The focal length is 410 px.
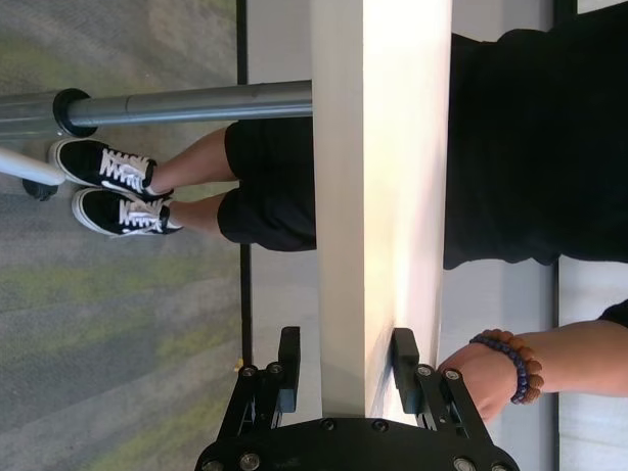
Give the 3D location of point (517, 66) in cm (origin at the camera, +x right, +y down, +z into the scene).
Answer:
(26.8, -22.3, 52.6)

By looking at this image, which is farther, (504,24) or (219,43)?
(219,43)

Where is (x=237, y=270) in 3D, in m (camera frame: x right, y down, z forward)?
(-0.279, 0.128, 1.485)

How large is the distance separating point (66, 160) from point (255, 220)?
0.45 meters

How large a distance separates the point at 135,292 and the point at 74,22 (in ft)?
2.14

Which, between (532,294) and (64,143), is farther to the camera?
(532,294)

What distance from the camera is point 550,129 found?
0.49 meters

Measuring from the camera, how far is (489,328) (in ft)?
3.74

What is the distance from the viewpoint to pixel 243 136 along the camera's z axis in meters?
0.79

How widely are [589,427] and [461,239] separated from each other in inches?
29.90

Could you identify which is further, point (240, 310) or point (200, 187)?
point (240, 310)

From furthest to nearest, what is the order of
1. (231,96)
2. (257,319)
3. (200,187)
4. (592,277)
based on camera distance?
(257,319) > (200,187) > (592,277) > (231,96)

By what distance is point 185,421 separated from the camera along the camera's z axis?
123.2 centimetres

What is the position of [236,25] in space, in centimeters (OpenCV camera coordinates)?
(-28.3, -77.2, 147.1)

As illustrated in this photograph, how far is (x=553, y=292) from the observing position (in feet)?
3.48

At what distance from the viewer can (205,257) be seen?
4.324ft

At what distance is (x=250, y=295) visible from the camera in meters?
1.50

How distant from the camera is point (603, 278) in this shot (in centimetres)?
100.6

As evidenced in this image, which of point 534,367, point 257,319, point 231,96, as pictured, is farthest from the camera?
point 257,319

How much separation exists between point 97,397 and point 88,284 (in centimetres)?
27.6

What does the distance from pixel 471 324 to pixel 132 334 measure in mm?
934

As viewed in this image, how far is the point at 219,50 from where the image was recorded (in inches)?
54.48

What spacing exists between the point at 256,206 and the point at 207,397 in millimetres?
862
